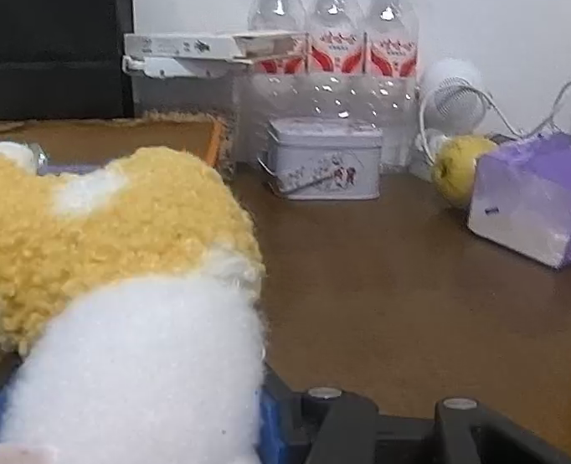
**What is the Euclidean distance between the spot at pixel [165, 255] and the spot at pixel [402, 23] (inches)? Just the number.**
23.0

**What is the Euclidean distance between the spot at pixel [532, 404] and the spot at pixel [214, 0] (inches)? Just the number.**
20.9

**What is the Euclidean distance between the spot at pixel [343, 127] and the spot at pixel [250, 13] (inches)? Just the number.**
7.0

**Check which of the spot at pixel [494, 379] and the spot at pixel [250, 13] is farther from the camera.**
spot at pixel [250, 13]

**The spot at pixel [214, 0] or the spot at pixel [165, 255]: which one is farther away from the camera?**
spot at pixel [214, 0]

